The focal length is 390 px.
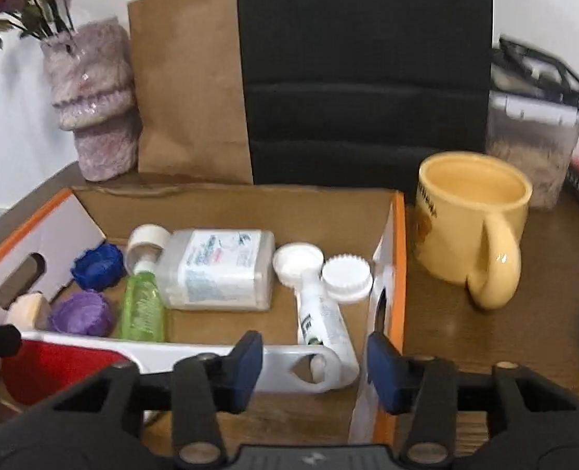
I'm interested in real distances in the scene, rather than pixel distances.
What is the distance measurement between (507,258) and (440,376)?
0.18 m

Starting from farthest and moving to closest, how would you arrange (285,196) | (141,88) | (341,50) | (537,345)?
(141,88) → (341,50) → (285,196) → (537,345)

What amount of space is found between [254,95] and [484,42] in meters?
0.24

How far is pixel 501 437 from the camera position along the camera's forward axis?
5.3 centimetres

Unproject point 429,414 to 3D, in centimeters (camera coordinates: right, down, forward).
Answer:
(2.7, 3.5, 6.6)

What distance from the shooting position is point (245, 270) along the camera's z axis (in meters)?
0.27

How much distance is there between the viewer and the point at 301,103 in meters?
0.39

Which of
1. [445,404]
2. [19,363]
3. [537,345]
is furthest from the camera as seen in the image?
[537,345]

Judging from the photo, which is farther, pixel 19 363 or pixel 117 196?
pixel 117 196

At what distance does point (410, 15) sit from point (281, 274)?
0.26 metres

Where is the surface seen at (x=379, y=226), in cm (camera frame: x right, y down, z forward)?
(7.1, -0.7, 30.2)

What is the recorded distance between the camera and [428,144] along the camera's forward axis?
362mm

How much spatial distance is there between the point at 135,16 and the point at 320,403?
21.11 inches

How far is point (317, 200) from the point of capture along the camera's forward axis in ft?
1.00

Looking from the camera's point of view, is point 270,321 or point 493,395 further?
point 270,321

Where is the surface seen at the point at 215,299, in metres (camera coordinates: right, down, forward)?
(-0.054, 0.047, 0.277)

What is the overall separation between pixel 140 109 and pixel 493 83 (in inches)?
18.72

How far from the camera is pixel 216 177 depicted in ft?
1.62

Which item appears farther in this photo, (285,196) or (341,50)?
(341,50)

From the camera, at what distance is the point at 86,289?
1.057ft

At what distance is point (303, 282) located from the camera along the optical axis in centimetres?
28.7

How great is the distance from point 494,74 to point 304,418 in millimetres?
343

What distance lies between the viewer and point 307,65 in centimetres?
36.3
